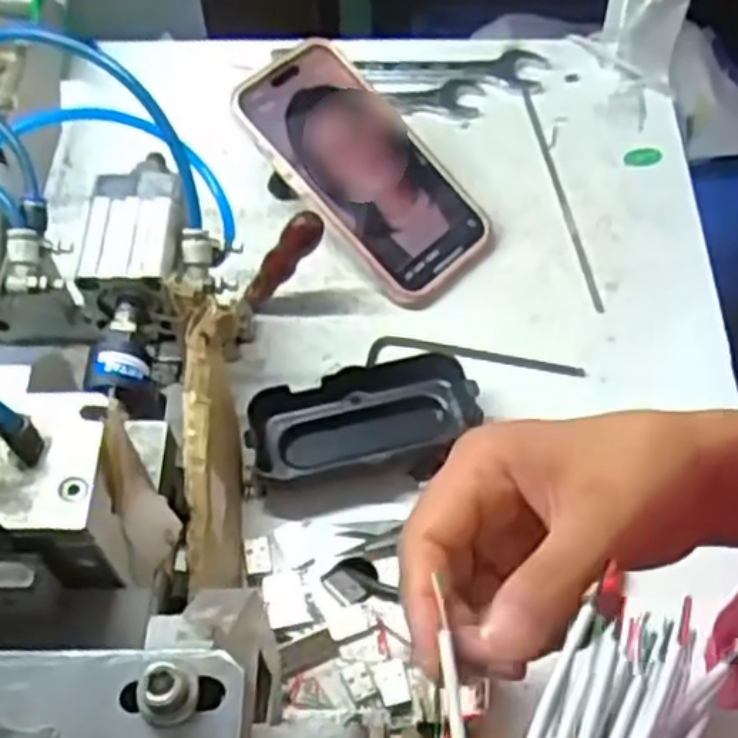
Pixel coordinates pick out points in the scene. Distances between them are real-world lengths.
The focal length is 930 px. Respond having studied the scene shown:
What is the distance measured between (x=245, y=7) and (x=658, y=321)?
1515mm

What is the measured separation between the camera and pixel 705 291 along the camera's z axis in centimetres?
50.4

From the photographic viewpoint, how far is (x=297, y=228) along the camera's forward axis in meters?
0.473

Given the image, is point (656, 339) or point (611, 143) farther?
point (611, 143)

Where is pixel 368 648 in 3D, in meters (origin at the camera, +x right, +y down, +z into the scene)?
(0.000, 0.125, 0.405)

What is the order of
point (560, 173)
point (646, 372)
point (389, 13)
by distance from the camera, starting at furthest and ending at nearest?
point (389, 13)
point (560, 173)
point (646, 372)

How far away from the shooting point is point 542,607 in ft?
0.818

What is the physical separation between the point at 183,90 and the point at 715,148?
0.601 meters

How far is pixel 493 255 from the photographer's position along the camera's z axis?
525 mm

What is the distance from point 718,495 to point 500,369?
19.4cm

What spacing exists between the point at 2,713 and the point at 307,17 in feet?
5.836

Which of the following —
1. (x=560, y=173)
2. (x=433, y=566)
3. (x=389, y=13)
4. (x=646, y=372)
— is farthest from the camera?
(x=389, y=13)

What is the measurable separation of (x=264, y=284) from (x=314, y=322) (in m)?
0.034

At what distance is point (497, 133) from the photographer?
58.9cm

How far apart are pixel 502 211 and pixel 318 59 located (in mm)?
133

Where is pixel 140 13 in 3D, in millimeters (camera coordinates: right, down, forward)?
(-435, -676, 1854)

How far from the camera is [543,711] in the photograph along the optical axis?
9.24 inches

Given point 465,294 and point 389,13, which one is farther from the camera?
point 389,13

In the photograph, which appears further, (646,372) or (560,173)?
(560,173)

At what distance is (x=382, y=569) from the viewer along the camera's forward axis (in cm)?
42.7

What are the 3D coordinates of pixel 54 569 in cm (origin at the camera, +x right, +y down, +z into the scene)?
(-8.7, 5.6, 26.0)

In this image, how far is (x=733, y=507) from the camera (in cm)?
31.0

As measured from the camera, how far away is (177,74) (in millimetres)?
649
